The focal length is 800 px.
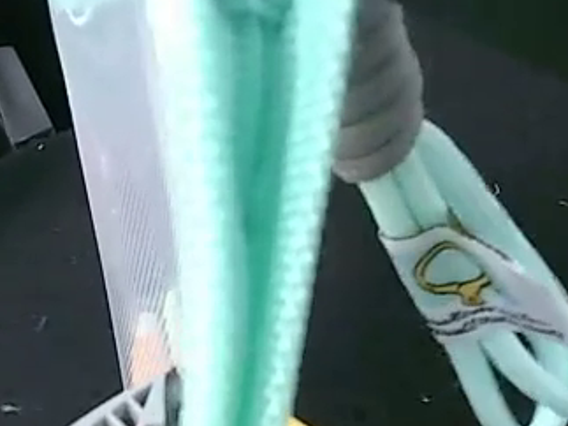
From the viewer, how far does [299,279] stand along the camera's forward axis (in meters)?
0.088

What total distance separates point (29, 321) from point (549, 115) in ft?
0.712

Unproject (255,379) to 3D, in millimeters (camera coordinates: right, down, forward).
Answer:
(-3, 19, 90)

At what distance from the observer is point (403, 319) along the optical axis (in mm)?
280

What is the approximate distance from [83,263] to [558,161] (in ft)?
0.607

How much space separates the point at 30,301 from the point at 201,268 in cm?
23.5

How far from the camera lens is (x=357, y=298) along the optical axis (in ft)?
0.939

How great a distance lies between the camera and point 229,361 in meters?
0.088

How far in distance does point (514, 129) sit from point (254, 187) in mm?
252

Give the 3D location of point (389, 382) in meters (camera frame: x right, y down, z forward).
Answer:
(0.035, 0.056, 0.262)

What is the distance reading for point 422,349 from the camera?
27.1 cm

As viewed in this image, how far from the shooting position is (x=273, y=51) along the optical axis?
0.088 metres

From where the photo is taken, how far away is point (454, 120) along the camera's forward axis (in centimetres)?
33.3

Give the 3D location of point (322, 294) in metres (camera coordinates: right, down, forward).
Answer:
(0.014, 0.030, 0.292)

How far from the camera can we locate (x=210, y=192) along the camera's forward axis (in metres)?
0.085

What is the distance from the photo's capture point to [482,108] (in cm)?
33.4
